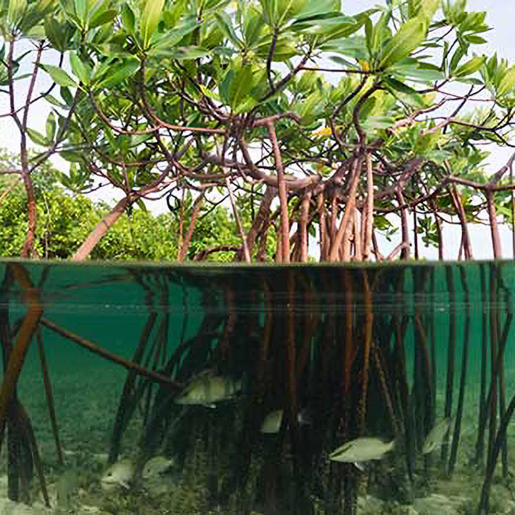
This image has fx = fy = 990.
I need the actual distance from the mangrove prop root located at (113, 357) to the fish located at (362, 450), not the on-screen one. (Unit: metres)
Answer: Roughly 0.86 m in a straight line.
distance from pixel (229, 372) to pixel (391, 81)? (Unit: metres)
Answer: Roughly 1.06 m in a straight line.
Find the distance between the mangrove prop root located at (113, 357) and the camera. (Unit: metres)
Answer: Maybe 3.23 m.
Please report the distance between the lens and the fish located at (362, 450). (Unit: metres)
Answer: Its depth is about 3.12 m.
Quick one: depth of pixel (372, 346)? (Unit: metres)
Answer: Approximately 3.14 m.
depth of pixel (391, 81)
(Unit: metres)
Answer: I'd say 2.56 m.
i need the depth for pixel (229, 372)
(Unit: metres)
Answer: I'd estimate 3.08 m.
Camera-to-pixel (123, 342) range? (Unit: metres)
Answer: It's 3.24 m away.
